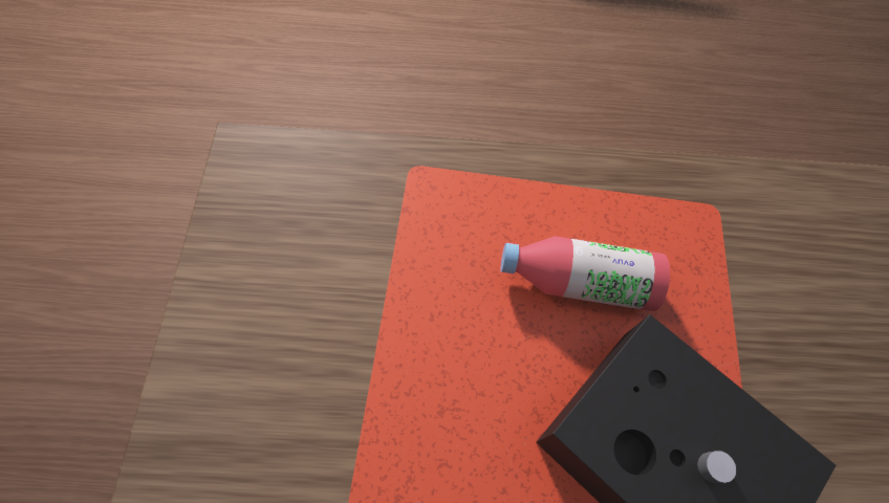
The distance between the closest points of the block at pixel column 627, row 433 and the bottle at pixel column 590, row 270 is 2.1 cm.
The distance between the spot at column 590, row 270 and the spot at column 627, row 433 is 14.7 cm.
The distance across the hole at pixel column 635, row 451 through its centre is 3.5 cm.
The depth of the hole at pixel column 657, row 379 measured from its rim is 0.6 cm.
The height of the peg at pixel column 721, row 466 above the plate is 1.5 cm.
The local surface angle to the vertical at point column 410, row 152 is 90°.
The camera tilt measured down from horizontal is 64°.
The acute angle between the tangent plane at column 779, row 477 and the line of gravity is 90°.
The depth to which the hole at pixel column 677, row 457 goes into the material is 0.9 cm.
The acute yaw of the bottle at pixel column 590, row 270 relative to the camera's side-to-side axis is 9°.
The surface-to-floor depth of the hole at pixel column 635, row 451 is 2.1 cm.
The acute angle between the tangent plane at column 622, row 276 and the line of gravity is 65°.
